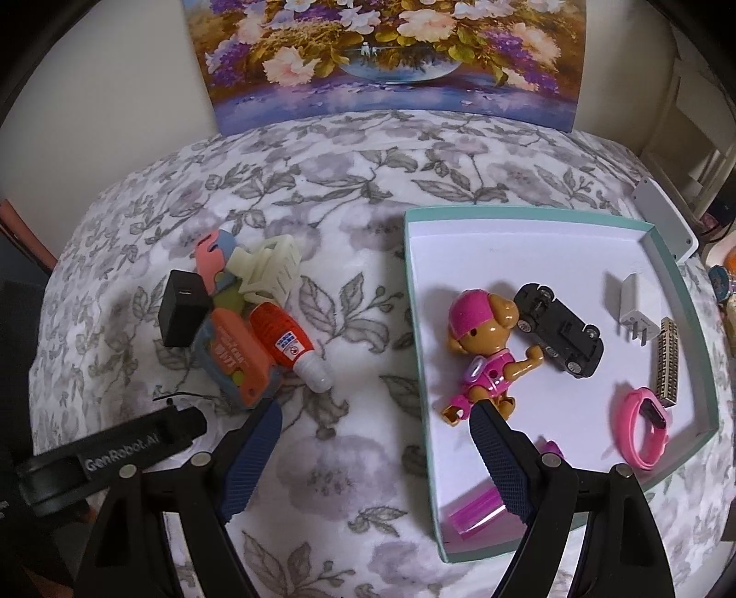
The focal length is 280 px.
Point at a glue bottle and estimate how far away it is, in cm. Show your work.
Pixel: (279, 333)
Endpoints: (276, 361), (307, 335)
Apparent span = sqrt((307 - 276)^2 + (361 - 335)^2) = 40 px
Real span ≈ 2.7 cm
Distance from the camera = focal length * real span / apparent span = 280 * 2.7 / 40 = 18.9 cm
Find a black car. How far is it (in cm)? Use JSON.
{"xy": [573, 343], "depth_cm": 14.5}
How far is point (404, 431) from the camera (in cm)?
16.5
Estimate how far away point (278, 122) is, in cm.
35.1
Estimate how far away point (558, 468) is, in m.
0.06
